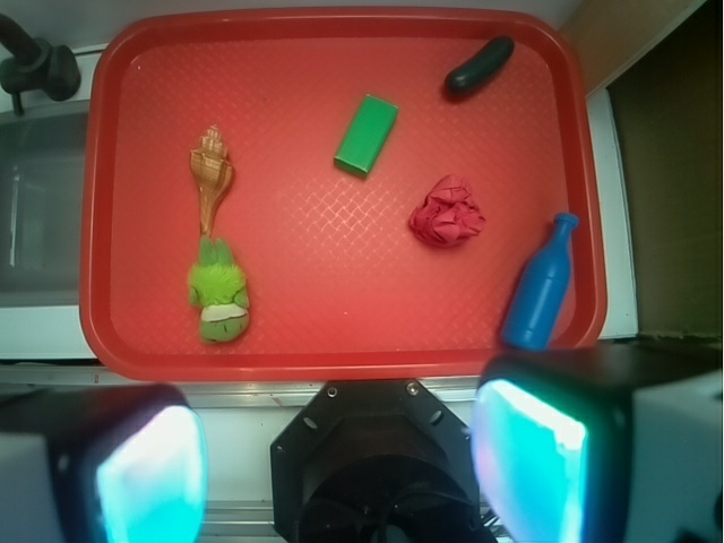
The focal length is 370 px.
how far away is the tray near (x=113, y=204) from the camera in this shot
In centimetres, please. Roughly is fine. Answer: ~30 cm.
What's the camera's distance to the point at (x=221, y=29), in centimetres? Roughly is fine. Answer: ~31 cm.
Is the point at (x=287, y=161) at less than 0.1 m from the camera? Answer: No.
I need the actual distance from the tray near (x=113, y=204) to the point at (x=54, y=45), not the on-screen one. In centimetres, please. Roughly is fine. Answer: ~17 cm.
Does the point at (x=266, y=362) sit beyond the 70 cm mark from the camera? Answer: No.
